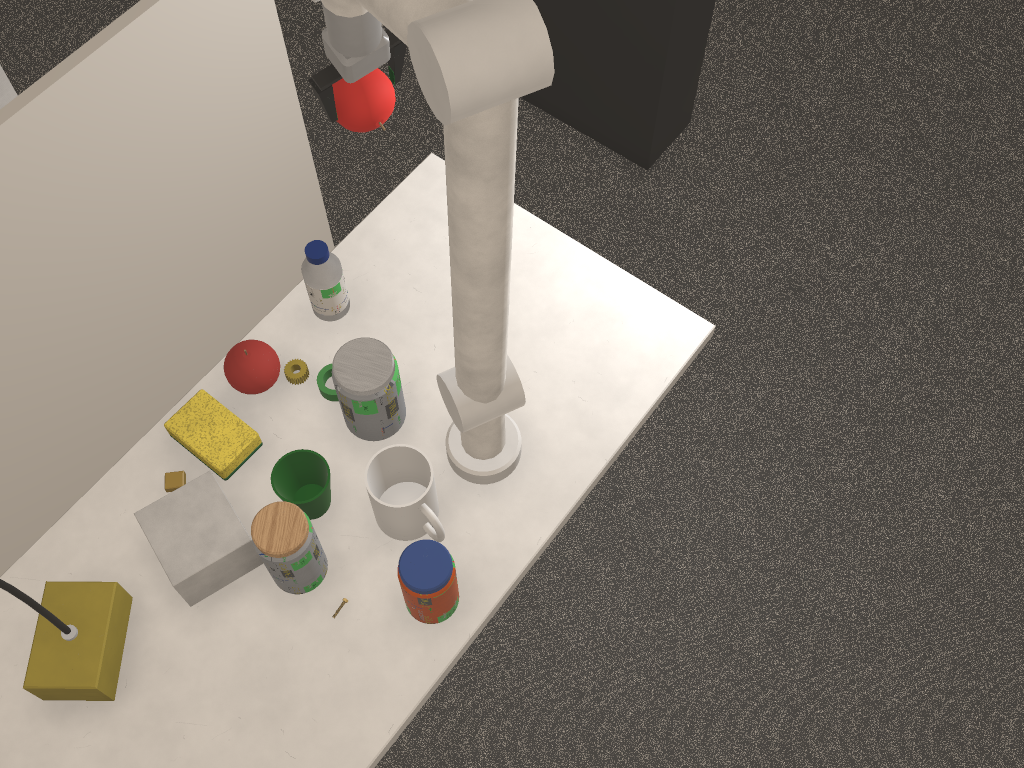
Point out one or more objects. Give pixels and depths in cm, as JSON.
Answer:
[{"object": "jar", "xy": [428, 581], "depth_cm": 120.5}, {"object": "bottle", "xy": [325, 282], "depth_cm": 142.9}]

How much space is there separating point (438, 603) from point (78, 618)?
0.410m

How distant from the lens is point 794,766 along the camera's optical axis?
6.810 feet

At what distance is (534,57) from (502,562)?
0.745m

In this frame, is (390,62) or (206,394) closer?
(390,62)

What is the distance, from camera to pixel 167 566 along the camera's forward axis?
4.139ft

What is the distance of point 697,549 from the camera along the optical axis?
2.279m

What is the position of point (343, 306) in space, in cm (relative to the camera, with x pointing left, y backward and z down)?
(22.9, -149.7, -10.6)

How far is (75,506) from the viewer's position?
1.382m

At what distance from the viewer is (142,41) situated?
1467mm

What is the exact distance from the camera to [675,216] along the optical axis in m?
2.683

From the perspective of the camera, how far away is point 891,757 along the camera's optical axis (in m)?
2.084

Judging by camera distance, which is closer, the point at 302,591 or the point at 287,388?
the point at 302,591

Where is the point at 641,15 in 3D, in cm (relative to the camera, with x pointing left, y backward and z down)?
(-27.8, -236.0, -79.1)

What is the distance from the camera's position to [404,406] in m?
1.417

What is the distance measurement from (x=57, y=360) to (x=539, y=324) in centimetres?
75.7

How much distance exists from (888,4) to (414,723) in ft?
7.485

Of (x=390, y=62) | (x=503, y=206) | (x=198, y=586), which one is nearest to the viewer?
(x=503, y=206)
